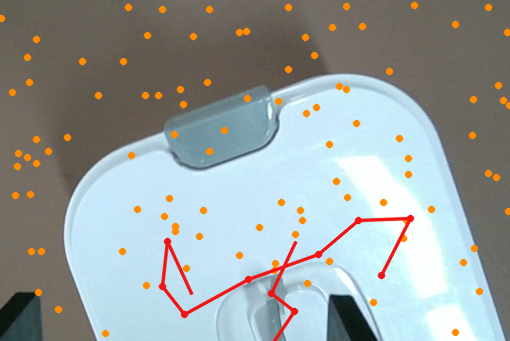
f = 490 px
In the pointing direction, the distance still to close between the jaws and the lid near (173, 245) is 5 in.
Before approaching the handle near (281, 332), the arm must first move 2 in right and 3 in down.
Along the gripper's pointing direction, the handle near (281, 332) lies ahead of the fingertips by 5 in.
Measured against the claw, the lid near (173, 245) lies left.
